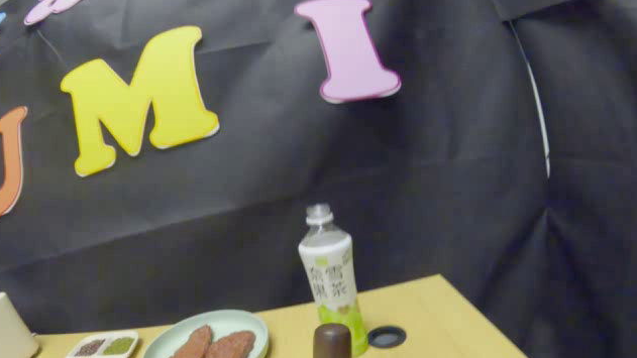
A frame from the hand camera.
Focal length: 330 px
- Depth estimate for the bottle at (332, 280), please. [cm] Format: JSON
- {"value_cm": 31.5}
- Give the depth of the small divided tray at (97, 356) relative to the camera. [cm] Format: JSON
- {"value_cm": 39.1}
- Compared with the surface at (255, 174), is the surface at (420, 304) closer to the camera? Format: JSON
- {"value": true}
